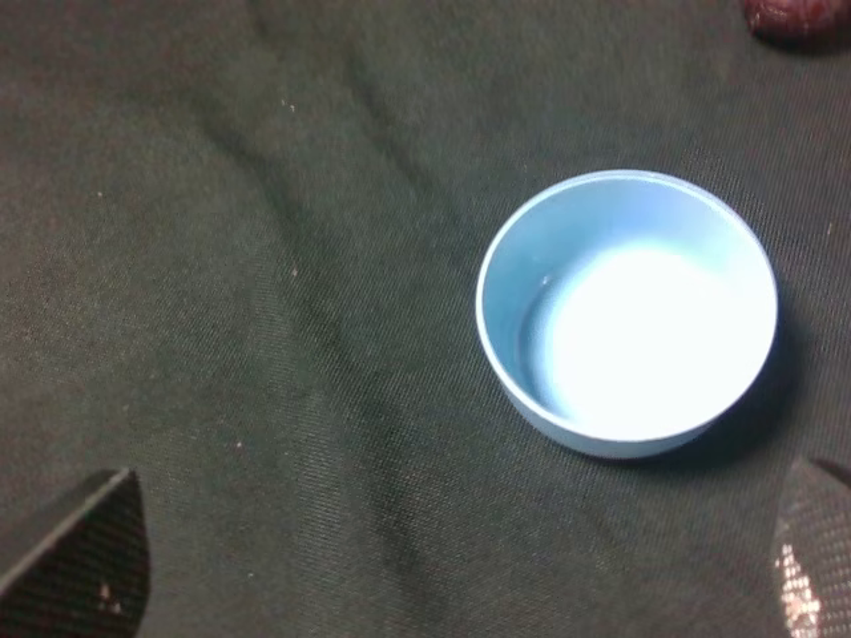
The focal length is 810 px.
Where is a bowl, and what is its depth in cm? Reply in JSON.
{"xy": [628, 313], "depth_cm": 36.7}
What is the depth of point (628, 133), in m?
0.411
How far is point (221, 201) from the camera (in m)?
0.435
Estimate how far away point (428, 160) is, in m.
0.425
